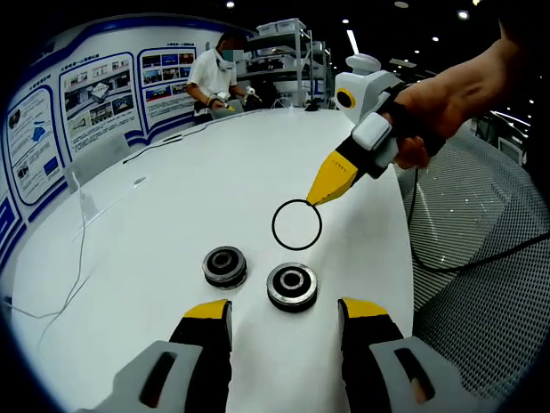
* **depth to the spot at x=336, y=165:** 14.2 centimetres.
* **straight-line distance the spot at x=176, y=178 to the spot at x=392, y=236:** 44.1 centimetres.
* **the spot at x=392, y=236 or the spot at x=397, y=285 nearer camera:** The spot at x=397, y=285.
* **Distance (the spot at x=313, y=280, the spot at x=336, y=165):** 9.6 centimetres.
* **sensor-to-spot at x=313, y=280 distance:** 14.5 centimetres.
* **straight-line distance the spot at x=235, y=198 to the spot at x=243, y=303:** 18.3 centimetres.
* **lens-to-spot at x=176, y=178 distance:** 40.1 centimetres.
* **more distant of the spot at x=235, y=198 / the spot at x=243, y=303:** The spot at x=235, y=198.
